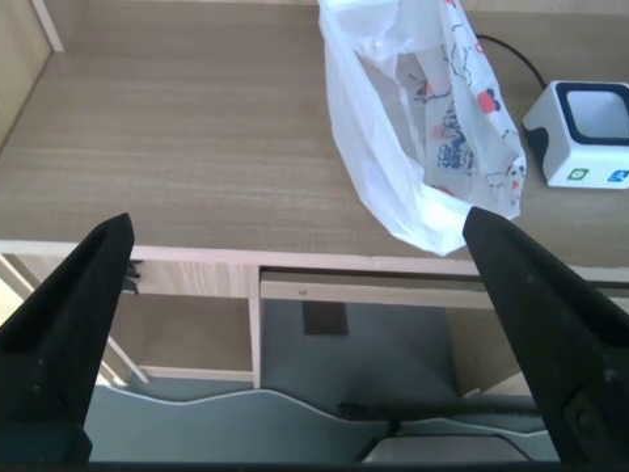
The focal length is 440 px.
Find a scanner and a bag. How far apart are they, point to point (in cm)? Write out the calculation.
Scanner: at (595, 129), depth: about 46.3 cm
Bag: at (422, 130), depth: about 52.8 cm
Offset across the image: about 16.3 cm
Depth offset = 52.8 - 46.3 = 6.5 cm
Straight-line distance = sqrt(offset across the image^2 + depth offset^2) = sqrt(16.3^2 + 6.5^2) = 17.5 cm
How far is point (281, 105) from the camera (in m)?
0.560
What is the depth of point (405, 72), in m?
0.571
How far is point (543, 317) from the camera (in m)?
0.092
